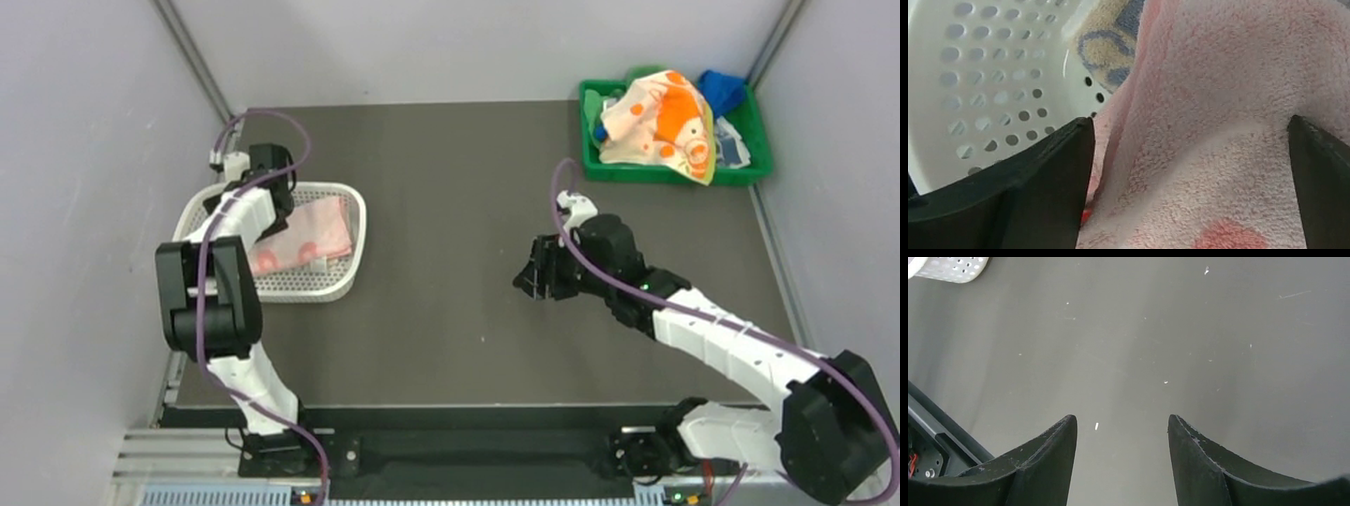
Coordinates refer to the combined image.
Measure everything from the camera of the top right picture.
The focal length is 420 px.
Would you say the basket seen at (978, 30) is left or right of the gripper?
left
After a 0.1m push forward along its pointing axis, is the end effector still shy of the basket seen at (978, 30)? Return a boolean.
false
